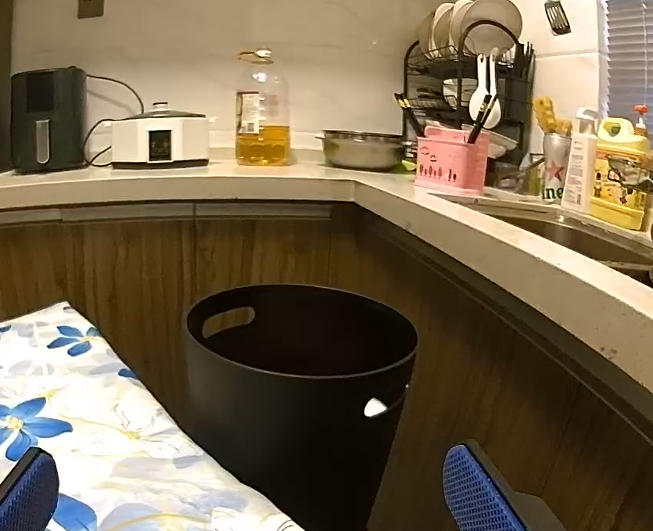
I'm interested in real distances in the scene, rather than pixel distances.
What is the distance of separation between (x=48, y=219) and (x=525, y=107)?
128.6 cm

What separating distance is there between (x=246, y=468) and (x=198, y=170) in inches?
32.48

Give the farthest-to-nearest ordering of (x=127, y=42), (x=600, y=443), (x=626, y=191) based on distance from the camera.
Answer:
(x=127, y=42)
(x=626, y=191)
(x=600, y=443)

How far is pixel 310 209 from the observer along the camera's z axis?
1040 millimetres

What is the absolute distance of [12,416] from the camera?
0.352 metres

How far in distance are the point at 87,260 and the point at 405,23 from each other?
51.21 inches

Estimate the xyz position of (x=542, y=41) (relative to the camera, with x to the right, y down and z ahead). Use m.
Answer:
(0.638, -0.648, 1.163)

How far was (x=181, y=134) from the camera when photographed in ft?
3.781

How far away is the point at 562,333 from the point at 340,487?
250mm

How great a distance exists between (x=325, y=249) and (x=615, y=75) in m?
0.852

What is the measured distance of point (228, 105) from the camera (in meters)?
1.449

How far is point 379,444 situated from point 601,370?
213mm

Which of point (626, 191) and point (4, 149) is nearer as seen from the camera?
point (626, 191)

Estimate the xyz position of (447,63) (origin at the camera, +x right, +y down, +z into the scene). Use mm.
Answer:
(374, -600, 1299)

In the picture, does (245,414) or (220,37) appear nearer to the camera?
(245,414)

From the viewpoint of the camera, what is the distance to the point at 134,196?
3.036 feet

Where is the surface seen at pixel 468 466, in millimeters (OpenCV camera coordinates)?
(35, 46, 103)

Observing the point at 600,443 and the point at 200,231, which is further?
the point at 200,231

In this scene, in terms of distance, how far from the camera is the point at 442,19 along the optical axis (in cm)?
123.1

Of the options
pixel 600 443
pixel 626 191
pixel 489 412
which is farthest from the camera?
pixel 626 191

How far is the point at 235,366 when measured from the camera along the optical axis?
0.354 meters

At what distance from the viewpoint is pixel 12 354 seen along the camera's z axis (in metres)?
0.488

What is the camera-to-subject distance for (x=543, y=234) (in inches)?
38.81
